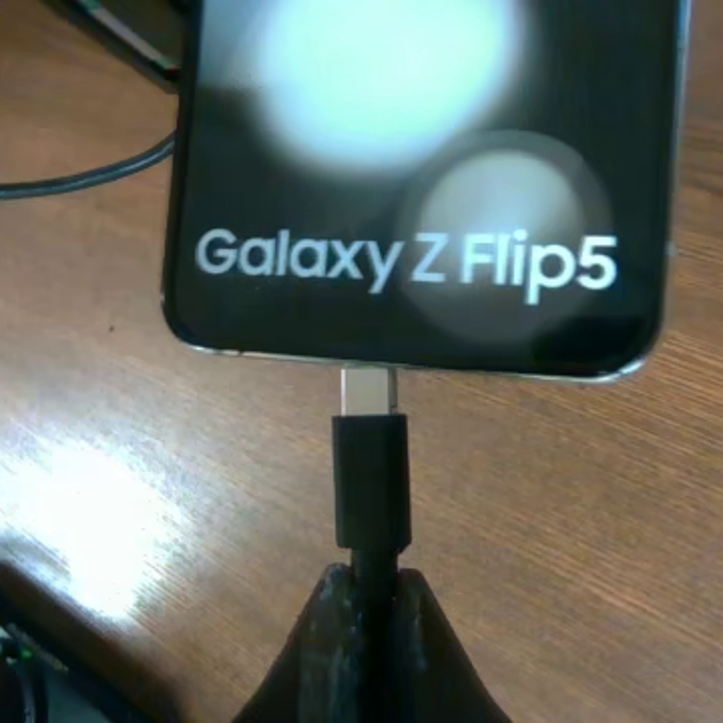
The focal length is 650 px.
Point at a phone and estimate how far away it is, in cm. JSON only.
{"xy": [422, 187], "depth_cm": 8.6}
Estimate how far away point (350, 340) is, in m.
0.087
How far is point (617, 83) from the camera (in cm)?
8.1
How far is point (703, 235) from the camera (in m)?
0.280
